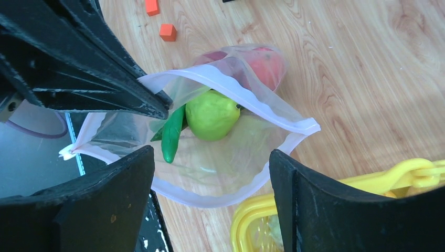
How far sideways must you move the gripper to be aligned with the green pear near 211,114?
Answer: 0.006 m to the left
Would the green pear near 211,114 remain out ahead of the end effector after it moves 0.2 m forward?
a: Yes
b: No
Answer: b: No
